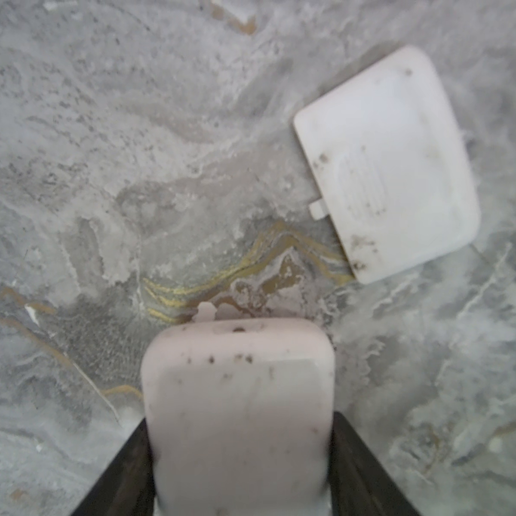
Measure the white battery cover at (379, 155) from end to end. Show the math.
Real size ≈ 4.8 cm
Opposite edges: (350, 79), (421, 263)
Size in pixels = √((421 - 350)² + (263 - 79)²) = 197 px
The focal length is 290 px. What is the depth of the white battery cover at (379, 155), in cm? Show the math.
Distance from the camera = focal length · real size / size in pixels = 290 · 4.8 / 197 = 7.1 cm
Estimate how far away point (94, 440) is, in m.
0.11
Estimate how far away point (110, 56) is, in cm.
8.1
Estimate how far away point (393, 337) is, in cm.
8.9
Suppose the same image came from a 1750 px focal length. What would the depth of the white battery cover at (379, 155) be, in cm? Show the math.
Distance from the camera = focal length · real size / size in pixels = 1750 · 4.8 / 197 = 42.6 cm
